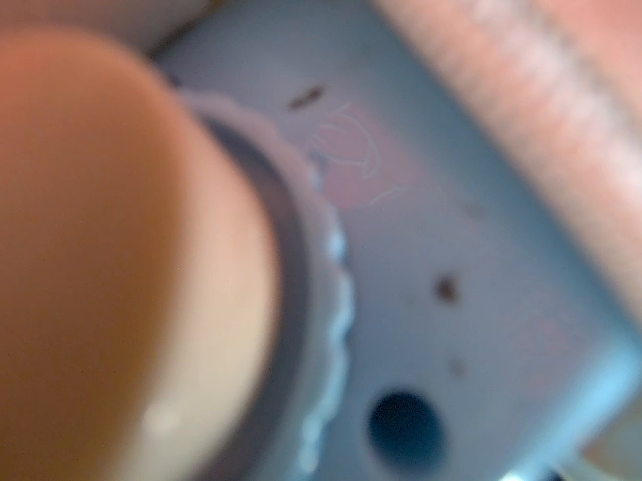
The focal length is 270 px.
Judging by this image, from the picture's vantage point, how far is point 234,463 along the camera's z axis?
59mm

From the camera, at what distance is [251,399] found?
6.9 cm

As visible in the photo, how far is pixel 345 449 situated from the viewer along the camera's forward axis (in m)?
0.068

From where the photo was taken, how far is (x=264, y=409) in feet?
0.224

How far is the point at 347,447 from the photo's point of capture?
0.224 ft

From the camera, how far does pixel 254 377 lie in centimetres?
6.7

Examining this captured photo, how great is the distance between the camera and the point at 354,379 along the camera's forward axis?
0.069 metres

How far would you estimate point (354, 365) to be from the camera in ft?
0.224
